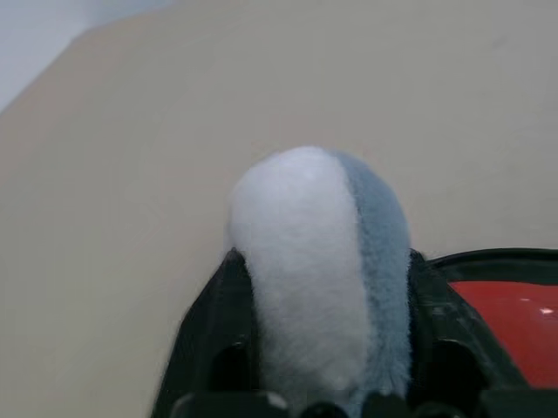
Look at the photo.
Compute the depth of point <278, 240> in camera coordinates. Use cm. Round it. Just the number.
7
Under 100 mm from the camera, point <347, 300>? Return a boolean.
true
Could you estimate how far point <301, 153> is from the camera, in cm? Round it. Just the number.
8
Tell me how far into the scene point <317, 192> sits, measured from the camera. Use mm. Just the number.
69
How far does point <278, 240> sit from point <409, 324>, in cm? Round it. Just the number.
3
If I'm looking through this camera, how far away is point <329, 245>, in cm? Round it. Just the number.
6
